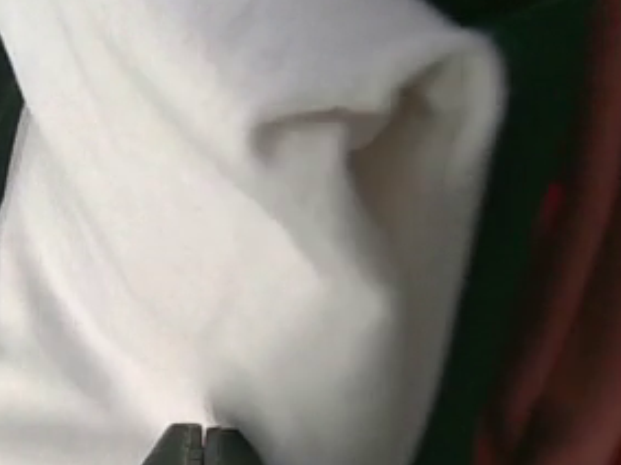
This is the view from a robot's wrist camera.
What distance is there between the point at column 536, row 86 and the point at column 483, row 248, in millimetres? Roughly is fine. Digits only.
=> 20
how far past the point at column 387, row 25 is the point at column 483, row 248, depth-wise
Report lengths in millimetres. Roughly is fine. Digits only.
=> 21
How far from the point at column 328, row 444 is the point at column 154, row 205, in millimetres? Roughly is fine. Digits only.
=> 42
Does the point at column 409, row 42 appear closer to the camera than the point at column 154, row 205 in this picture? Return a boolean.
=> True
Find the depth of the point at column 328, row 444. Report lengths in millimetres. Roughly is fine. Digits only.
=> 107
